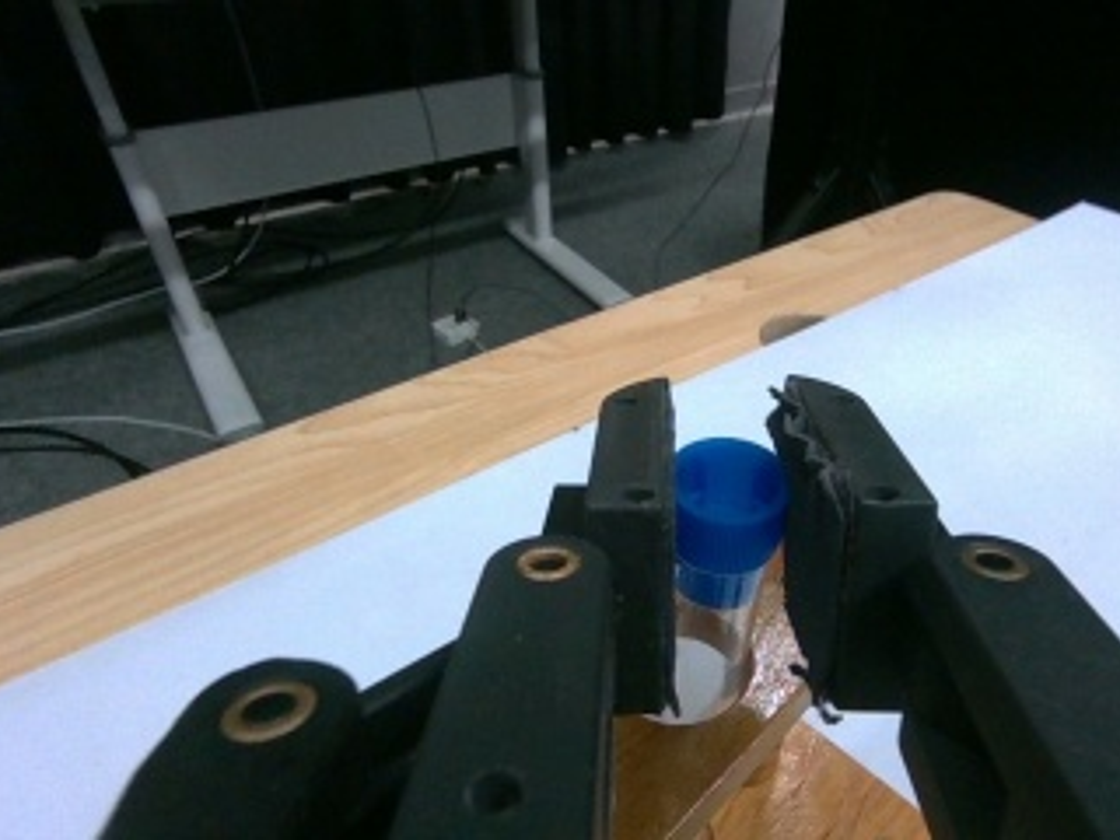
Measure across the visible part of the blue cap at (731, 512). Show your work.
Actual size ≈ 2.0 cm
Edge pixels: (731, 439), (731, 603)
Apparent size = 603 − 439 = 164 px
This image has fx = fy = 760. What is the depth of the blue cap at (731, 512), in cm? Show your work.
Depth = focal length × actual size ÷ apparent size = 760 × 2.0 ÷ 164 = 9.3 cm
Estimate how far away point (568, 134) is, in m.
2.177
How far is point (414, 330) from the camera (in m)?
1.497
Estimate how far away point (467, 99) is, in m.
1.538
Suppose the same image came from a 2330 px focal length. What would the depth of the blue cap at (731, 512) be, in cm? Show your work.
Depth = focal length × actual size ÷ apparent size = 2330 × 2.0 ÷ 164 = 28.4 cm
